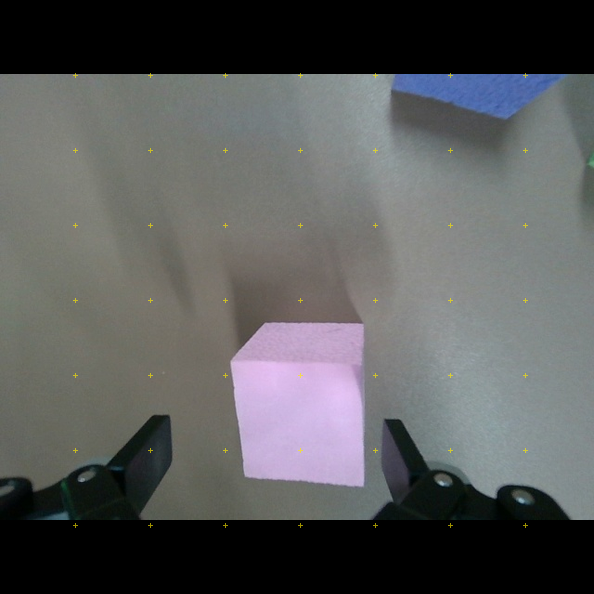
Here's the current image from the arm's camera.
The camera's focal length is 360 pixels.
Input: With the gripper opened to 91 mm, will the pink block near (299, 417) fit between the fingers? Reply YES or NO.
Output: YES.
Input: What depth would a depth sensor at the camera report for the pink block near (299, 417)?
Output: Roughly 165 mm from the viewpoint.
